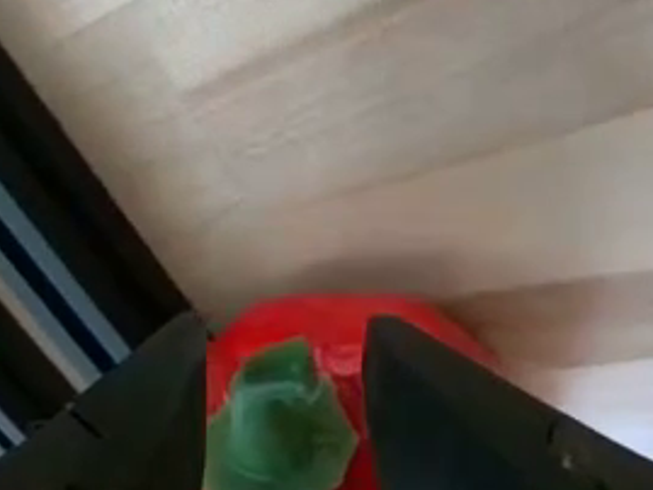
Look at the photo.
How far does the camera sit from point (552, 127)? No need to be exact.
14 centimeters
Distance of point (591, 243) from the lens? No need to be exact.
15 centimeters
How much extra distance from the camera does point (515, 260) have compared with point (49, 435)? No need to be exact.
9 centimeters
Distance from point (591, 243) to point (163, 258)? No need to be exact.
10 centimeters
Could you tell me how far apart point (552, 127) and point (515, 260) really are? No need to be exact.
3 centimeters
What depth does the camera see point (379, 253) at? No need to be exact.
17 centimeters
